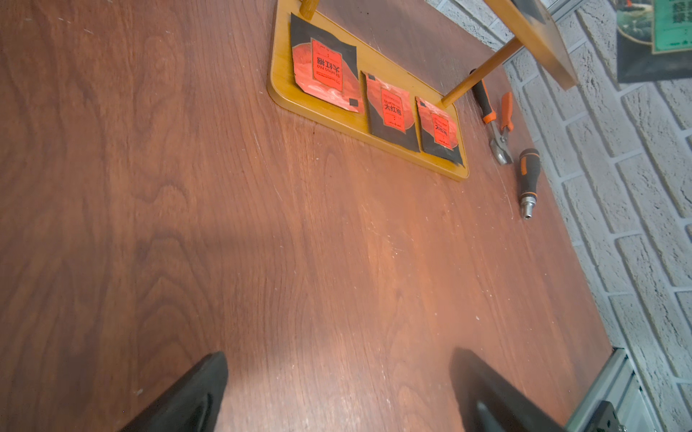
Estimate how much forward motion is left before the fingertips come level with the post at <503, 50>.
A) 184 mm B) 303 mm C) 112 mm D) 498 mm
B
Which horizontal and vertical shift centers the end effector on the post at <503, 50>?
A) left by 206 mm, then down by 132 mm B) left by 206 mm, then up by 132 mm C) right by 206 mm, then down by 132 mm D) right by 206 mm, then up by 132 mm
D
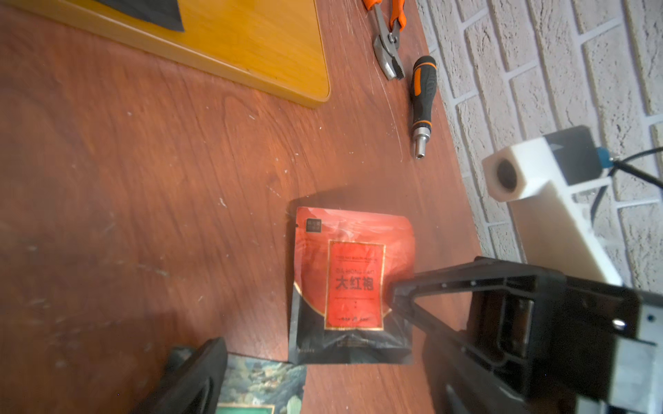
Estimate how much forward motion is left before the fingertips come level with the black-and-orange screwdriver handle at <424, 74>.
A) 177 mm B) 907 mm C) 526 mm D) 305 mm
D
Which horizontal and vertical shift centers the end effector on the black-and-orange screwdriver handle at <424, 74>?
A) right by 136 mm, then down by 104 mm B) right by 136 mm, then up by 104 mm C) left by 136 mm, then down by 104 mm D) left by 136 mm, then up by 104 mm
B
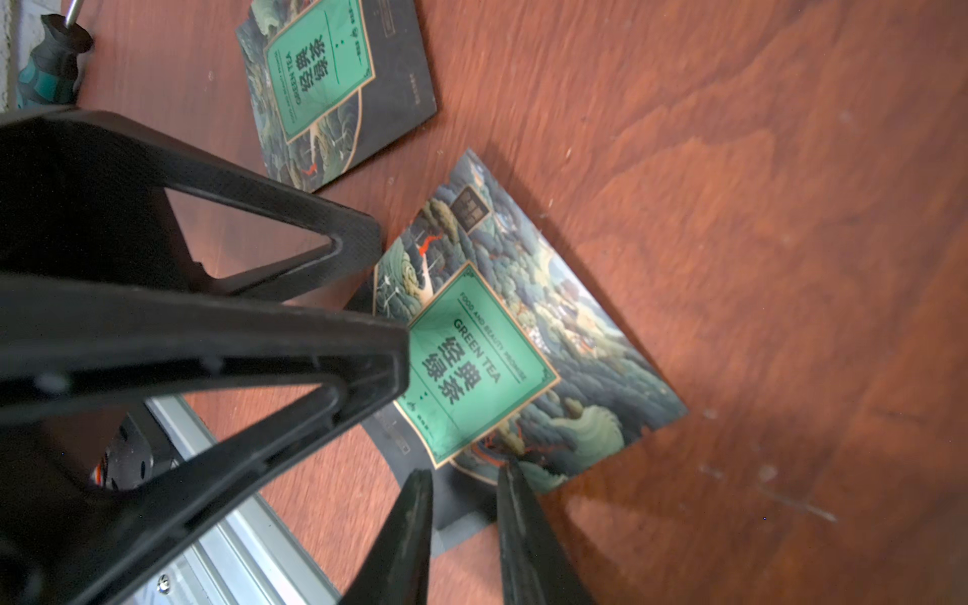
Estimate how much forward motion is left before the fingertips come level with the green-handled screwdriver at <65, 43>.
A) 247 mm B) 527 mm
A
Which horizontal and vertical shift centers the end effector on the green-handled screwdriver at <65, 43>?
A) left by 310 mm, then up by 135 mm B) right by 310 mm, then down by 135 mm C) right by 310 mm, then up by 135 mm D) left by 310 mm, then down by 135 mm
A
